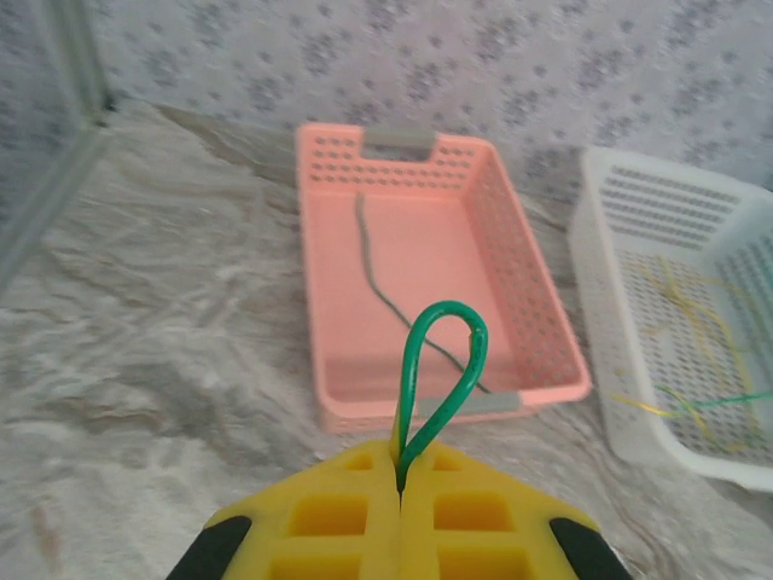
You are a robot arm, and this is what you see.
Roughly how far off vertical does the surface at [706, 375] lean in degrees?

90

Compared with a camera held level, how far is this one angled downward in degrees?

53

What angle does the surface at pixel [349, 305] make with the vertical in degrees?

90

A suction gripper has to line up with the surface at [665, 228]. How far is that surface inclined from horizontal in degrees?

77

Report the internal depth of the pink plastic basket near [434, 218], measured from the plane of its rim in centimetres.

8.1

